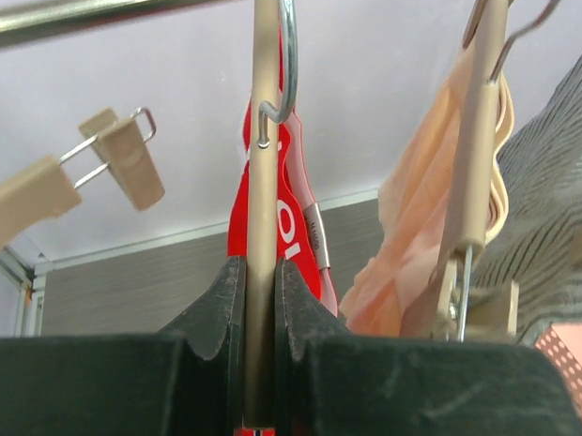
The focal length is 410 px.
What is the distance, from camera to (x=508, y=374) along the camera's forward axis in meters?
0.034

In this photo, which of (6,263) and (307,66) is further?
(6,263)

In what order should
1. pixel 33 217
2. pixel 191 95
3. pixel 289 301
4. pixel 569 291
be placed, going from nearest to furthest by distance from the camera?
pixel 289 301
pixel 33 217
pixel 569 291
pixel 191 95

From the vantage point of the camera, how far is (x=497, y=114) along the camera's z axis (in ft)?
0.646

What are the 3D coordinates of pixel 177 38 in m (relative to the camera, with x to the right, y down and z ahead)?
(-0.139, -0.220, 0.489)

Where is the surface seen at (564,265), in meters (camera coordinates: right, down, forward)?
(0.139, 0.025, 0.216)

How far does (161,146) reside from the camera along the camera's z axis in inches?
23.56

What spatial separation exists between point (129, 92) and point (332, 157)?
1.166 ft

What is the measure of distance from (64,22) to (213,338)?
0.322 ft

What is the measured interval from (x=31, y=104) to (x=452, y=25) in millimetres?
581

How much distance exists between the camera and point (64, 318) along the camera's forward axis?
637 millimetres

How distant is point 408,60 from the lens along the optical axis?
2.012 feet

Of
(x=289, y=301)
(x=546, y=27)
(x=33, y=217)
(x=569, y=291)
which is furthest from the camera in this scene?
(x=546, y=27)

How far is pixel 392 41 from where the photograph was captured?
0.581m

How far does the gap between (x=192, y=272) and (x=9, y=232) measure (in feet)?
1.739

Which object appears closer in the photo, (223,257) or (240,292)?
(240,292)

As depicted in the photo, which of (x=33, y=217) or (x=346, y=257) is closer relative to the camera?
(x=33, y=217)

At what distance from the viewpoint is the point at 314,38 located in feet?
1.782

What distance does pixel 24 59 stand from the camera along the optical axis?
1.480ft

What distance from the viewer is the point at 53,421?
0.096 ft

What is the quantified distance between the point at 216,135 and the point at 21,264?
1.420 feet

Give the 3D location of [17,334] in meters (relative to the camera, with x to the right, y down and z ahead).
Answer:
(-0.454, 0.193, 0.635)

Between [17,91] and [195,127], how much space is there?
22.9cm
